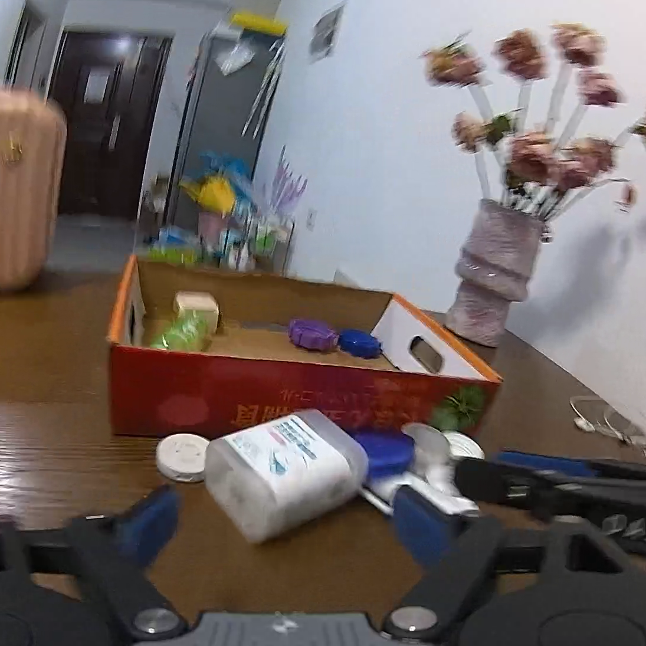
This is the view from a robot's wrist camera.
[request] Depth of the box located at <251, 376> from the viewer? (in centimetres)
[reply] about 29.6 cm
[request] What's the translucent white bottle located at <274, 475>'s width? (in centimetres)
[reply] about 6.6 cm
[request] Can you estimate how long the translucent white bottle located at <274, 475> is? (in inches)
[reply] about 3.7 in
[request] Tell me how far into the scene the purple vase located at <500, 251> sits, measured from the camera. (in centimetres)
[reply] about 62.4 cm
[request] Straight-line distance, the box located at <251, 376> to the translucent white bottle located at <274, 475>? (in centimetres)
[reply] about 8.2 cm
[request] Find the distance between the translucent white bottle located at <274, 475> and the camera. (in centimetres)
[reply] about 23.7 cm
